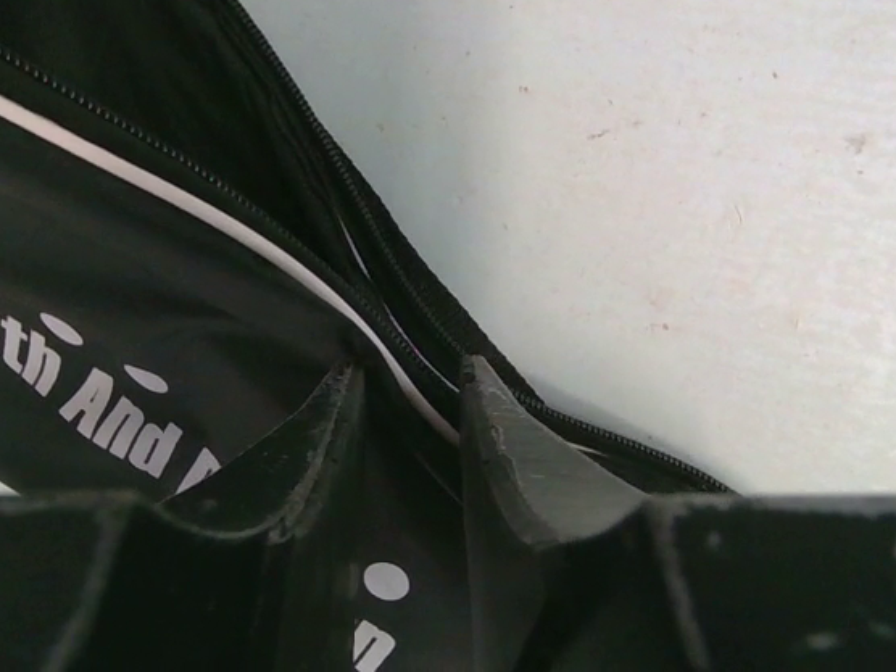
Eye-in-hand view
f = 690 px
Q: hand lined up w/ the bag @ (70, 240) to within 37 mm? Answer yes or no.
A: no
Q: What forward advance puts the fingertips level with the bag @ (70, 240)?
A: 1.2 in
